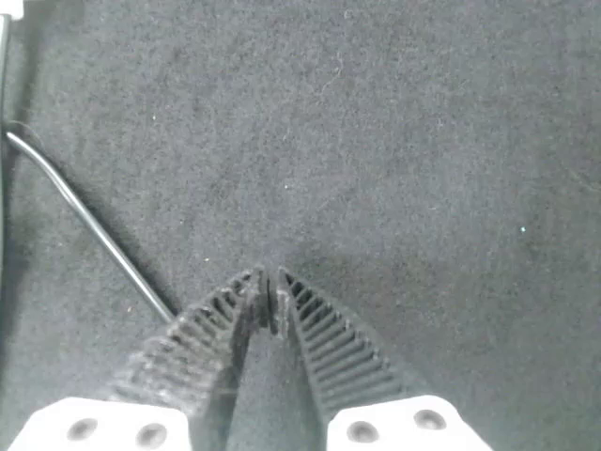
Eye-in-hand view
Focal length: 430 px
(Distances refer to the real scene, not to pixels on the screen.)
Point x=155, y=318 and point x=247, y=73: distance?
=> 8.8cm
is point x=539, y=128 nearer to camera compared to point x=366, y=434
Answer yes or no.
=> no
Can you tell if point x=406, y=52 is more than 22cm away from the camera? Answer yes or no.
=> no
i need the depth for point x=552, y=37
=> 14.8cm
What is the direct line distance between point x=221, y=38 and point x=366, y=434?
=> 13.0cm
Give the depth of point x=155, y=318 relative to the camera.
=> 13.9cm
